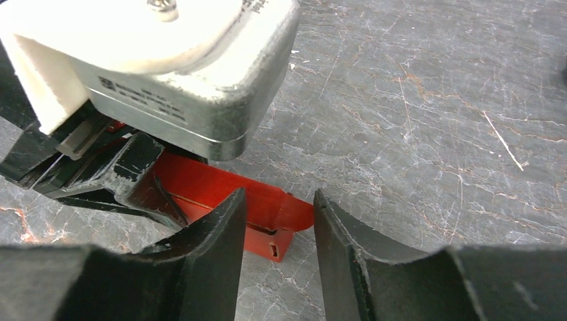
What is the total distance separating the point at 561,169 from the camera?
254 mm

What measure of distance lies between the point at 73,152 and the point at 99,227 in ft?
0.574

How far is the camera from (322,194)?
13.4cm

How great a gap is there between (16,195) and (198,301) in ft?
0.919

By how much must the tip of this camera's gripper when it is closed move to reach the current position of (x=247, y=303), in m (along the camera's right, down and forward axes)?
(-0.023, 0.084, 0.054)

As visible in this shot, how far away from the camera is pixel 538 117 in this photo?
0.283 metres

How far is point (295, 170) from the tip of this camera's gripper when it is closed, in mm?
108

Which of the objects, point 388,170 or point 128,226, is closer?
point 128,226

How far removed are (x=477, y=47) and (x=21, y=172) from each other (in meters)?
0.428

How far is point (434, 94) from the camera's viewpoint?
0.299m

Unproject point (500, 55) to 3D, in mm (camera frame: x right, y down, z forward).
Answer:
(250, -122, 328)

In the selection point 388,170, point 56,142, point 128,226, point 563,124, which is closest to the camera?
point 56,142

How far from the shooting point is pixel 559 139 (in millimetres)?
270

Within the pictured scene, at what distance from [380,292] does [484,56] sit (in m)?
0.377

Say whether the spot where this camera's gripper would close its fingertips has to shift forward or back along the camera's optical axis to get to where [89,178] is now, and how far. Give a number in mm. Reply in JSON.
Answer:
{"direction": "back", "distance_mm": 47}

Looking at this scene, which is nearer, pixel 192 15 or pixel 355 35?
pixel 192 15

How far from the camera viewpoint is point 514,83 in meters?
0.307

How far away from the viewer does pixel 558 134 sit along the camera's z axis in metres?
0.272

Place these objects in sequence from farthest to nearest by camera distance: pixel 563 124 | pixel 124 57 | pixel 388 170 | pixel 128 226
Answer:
pixel 563 124 → pixel 388 170 → pixel 128 226 → pixel 124 57

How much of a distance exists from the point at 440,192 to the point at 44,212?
33.4 cm

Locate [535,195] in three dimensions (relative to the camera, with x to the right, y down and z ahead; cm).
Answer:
(21.4, 2.9, 24.2)

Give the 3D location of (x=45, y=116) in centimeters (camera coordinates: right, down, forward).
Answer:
(-6.3, -1.2, 7.6)

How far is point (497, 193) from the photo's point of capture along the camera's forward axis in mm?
243

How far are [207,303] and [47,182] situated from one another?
4.13 inches

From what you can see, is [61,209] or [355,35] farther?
[355,35]

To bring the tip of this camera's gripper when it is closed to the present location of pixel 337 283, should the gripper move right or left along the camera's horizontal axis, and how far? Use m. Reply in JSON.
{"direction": "right", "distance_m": 0.017}

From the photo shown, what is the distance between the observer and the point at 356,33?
0.350 meters
